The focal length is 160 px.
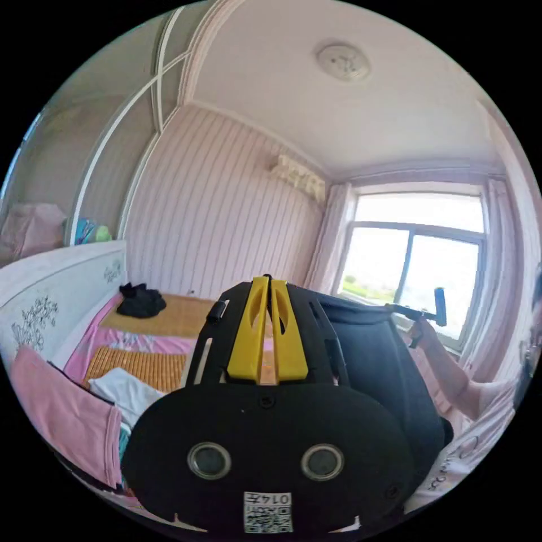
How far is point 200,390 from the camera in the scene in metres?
0.047
